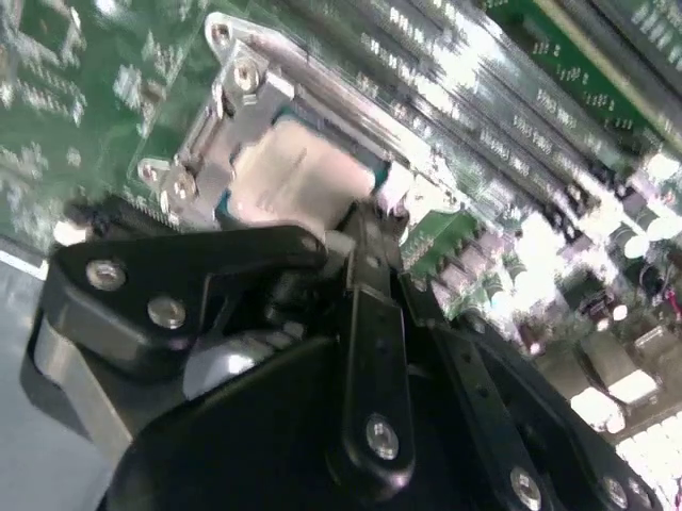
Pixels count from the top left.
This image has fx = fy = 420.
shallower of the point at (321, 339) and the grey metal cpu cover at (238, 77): point at (321, 339)
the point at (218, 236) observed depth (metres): 0.094
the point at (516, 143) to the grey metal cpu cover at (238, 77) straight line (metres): 0.093
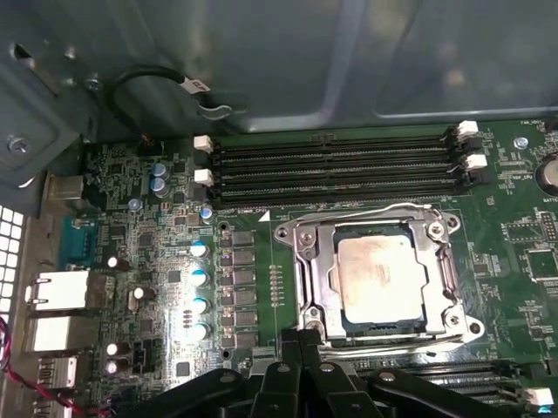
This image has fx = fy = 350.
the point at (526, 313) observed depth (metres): 0.177
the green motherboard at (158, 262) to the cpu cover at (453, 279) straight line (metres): 0.155
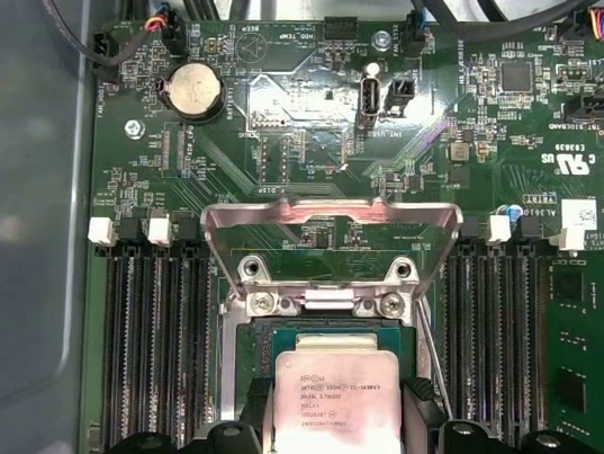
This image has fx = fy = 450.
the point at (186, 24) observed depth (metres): 0.175
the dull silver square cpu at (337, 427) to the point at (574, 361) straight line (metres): 0.081
